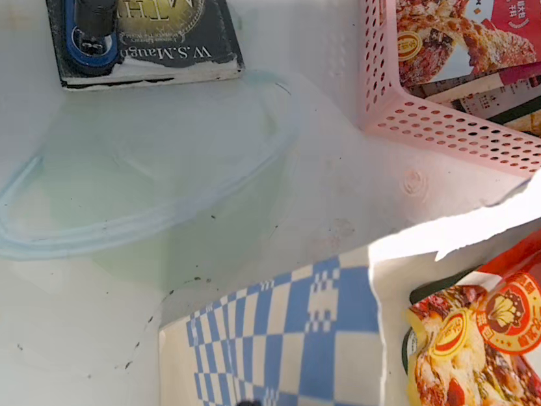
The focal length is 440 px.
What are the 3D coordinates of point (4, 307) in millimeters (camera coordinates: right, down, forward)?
(-171, 61, 308)

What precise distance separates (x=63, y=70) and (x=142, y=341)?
0.197 metres

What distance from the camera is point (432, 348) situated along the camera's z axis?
29.3 cm

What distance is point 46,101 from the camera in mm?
346

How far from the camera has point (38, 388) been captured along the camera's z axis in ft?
0.995

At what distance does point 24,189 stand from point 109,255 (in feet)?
0.241

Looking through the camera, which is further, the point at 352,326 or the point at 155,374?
the point at 155,374

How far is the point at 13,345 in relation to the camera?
0.998 ft

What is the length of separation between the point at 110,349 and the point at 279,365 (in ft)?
0.818

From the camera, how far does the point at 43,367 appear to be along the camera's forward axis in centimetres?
30.7

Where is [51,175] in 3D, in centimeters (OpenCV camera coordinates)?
(-15.8, -2.0, 33.5)

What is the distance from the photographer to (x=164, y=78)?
37.3 centimetres

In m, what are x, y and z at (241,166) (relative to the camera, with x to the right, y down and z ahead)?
(-0.024, -0.030, 0.387)

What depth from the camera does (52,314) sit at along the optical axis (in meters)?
0.315

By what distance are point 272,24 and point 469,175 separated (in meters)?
0.271

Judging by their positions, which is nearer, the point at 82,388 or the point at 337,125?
the point at 82,388

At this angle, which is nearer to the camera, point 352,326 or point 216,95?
point 352,326

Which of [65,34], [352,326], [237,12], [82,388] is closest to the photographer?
[352,326]

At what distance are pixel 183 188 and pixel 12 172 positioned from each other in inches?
4.67

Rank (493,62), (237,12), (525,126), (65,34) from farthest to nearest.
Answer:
1. (525,126)
2. (237,12)
3. (493,62)
4. (65,34)

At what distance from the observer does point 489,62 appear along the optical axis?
0.385 meters

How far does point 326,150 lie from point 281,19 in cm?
14.2

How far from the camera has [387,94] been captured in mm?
392
